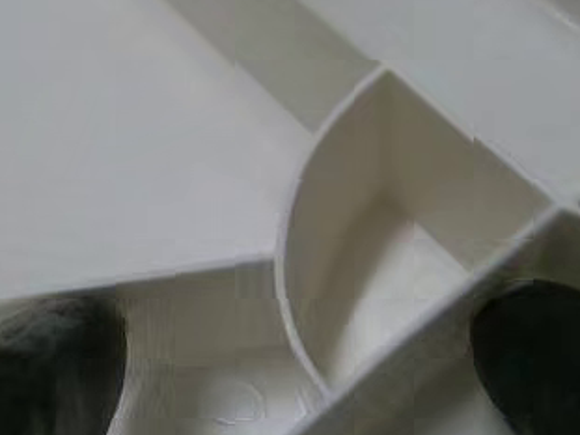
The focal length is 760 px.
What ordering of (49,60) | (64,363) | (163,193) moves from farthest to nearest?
(49,60) > (163,193) > (64,363)

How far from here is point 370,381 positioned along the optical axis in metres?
0.098

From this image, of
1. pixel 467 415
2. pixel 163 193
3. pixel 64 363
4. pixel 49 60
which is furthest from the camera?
pixel 49 60

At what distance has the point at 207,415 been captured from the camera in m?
0.112

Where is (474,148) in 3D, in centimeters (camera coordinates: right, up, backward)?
(2.8, 1.0, -11.8)

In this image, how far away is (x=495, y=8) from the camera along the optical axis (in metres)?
0.140

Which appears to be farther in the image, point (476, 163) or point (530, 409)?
point (476, 163)

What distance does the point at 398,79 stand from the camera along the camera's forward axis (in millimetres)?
127

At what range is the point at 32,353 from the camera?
7.7cm

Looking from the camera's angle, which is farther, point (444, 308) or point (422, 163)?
point (422, 163)

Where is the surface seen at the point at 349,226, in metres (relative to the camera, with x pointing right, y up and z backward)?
(0.010, -0.001, -0.123)

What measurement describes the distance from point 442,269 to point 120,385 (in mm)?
51

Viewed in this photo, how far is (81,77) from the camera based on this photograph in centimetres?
16.6

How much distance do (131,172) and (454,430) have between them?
0.074 metres

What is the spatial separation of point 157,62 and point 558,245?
0.295ft

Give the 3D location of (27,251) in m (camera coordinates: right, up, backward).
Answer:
(-0.051, -0.006, -0.145)

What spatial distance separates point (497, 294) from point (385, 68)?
0.045 meters

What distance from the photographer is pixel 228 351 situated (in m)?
0.116

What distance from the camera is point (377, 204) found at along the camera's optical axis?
0.126m

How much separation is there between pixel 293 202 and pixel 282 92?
1.12 inches

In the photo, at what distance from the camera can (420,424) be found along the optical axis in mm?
106

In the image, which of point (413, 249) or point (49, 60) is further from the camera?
point (49, 60)

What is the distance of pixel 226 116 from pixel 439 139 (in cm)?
4.0
